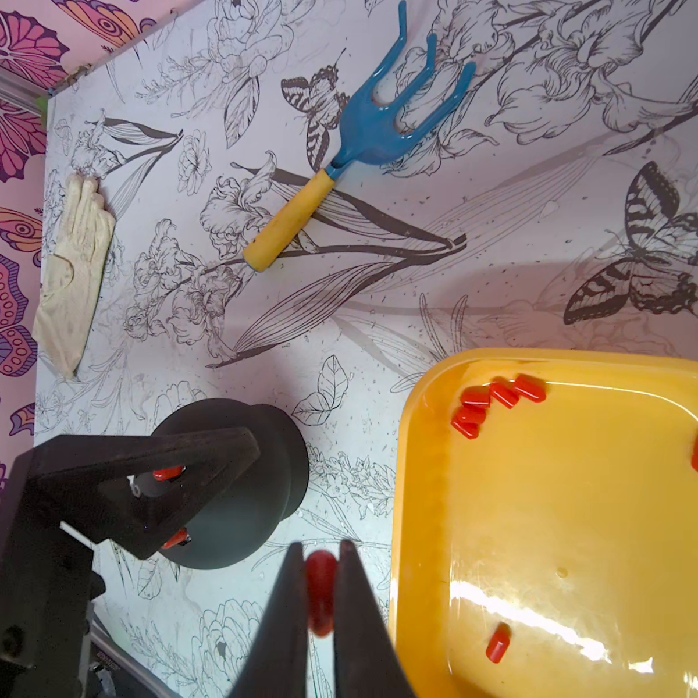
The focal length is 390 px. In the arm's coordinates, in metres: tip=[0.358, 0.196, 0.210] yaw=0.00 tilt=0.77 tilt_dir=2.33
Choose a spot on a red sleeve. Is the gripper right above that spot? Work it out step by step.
Red sleeve: at (320, 596)
Spot straight below the gripper: (488, 444)
Gap right in the picture ≈ 0.007 m (measured in the arm's xy plane; from this camera angle, the point appears left of the landing spot)
Gap up in the picture ≈ 0.000 m
Picture right, in the arm's axes = (cos(yaw), sin(yaw)) = (cos(0.00), sin(0.00)) = (1.000, 0.000)
Picture up, in the arm's axes = (-sin(yaw), cos(yaw)) = (0.000, 1.000)
Move = gap right × picture right + gap up × picture up = 0.007 × (1.000, 0.000) + 0.000 × (0.000, 1.000) = (0.007, 0.000) m
Goal = tip + move = (0.358, 0.196) + (0.007, 0.000) = (0.365, 0.196) m
Length of the move = √(0.007² + 0.000²) = 0.007 m
Lined up (within 0.02 m)? 0.007 < 0.02, so yes
